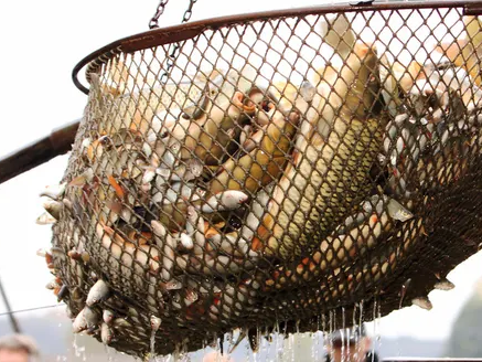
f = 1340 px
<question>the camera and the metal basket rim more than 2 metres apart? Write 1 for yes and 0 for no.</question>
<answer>1</answer>
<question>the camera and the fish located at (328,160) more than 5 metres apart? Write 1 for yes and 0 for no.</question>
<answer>0</answer>
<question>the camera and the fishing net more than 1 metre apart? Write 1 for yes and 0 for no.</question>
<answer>1</answer>
